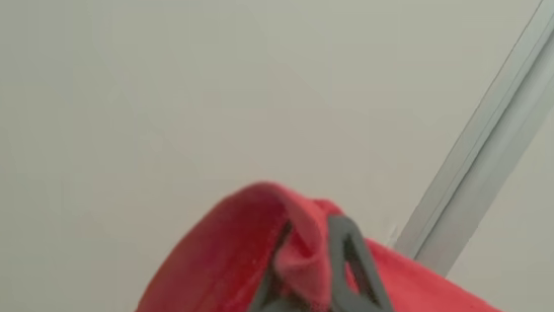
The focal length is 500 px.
### Is pixel (344, 184) at less than 20 cm from the camera? (yes/no)
no

### Estimate the distance between the camera and pixel (51, 158). Round it.
38 cm

### What's the z-distance of pixel (527, 75) from the camera? Round it.
45 cm

### How far from the camera would you say pixel (103, 81) is? Round it.
38 cm

